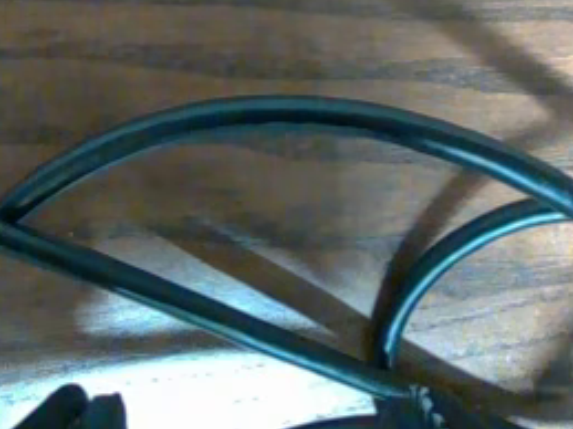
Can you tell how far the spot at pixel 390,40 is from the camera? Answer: 11.2 centimeters
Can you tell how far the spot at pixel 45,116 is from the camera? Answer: 10.3 centimeters
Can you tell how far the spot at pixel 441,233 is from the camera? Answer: 12.3 centimeters
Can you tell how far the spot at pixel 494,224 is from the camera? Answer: 12.2 centimeters
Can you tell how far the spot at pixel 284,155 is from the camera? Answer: 11.3 centimeters
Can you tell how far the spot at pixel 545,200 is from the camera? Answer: 11.8 centimeters
